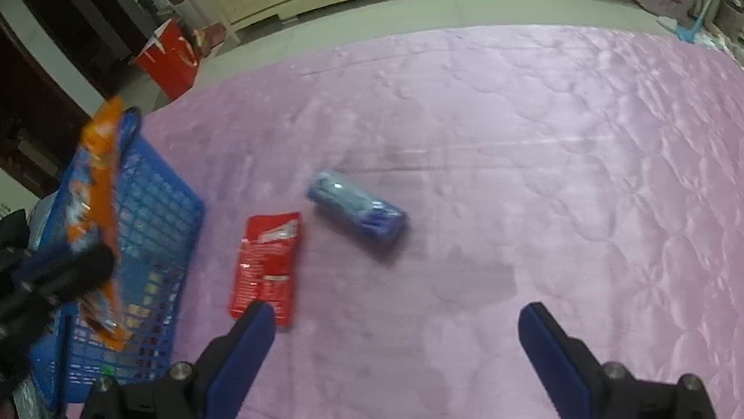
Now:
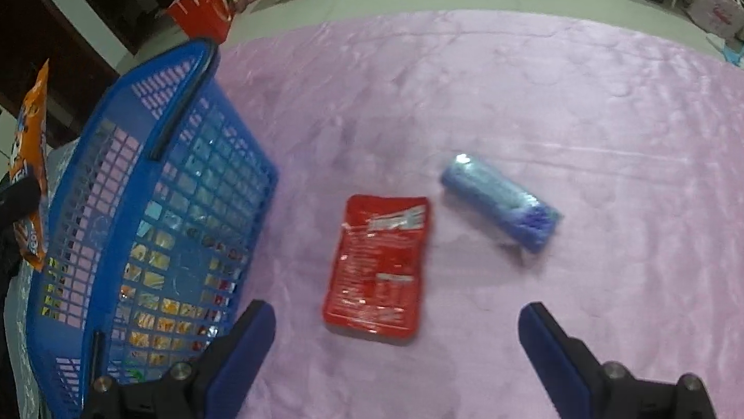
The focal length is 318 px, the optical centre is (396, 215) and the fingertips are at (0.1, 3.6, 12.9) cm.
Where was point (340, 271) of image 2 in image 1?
[240, 277]
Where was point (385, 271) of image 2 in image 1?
[269, 273]
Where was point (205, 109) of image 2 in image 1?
[136, 162]
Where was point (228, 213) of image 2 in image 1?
[161, 237]
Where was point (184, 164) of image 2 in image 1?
[124, 203]
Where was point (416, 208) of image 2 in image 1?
[292, 221]
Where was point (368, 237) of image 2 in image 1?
[258, 248]
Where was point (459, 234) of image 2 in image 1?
[327, 237]
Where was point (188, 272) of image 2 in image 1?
[134, 281]
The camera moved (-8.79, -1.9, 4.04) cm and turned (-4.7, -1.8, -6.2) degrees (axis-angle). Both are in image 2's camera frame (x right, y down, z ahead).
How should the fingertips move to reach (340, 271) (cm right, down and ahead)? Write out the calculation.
Same point in image 1: (240, 277)
Lens distortion: too large to triangulate
Depth by eye ≈ 20.1 cm
Right of the camera = (x - centre x) * depth / focal length = (340 - 396) * 20.1 / 318 = -3.5 cm
Down from the camera = (y - centre y) * depth / focal length = (271 - 215) * 20.1 / 318 = 3.5 cm
Offset = (right, down, depth) - fingertips = (-3.5, 3.5, 20.1) - (0.1, 3.6, 12.9) = (-3.6, -0.1, 7.2) cm
If I closed now, would that point be between the fingertips? no
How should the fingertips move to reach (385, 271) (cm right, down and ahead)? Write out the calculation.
Same point in image 1: (269, 273)
Lens distortion: too large to triangulate
Depth by eye ≈ 19.7 cm
Right of the camera = (x - centre x) * depth / focal length = (385 - 396) * 19.7 / 318 = -0.7 cm
Down from the camera = (y - centre y) * depth / focal length = (271 - 215) * 19.7 / 318 = 3.5 cm
Offset = (right, down, depth) - fingertips = (-0.7, 3.5, 19.7) - (0.1, 3.6, 12.9) = (-0.8, -0.1, 6.8) cm
If I closed now, would that point be between the fingertips? no
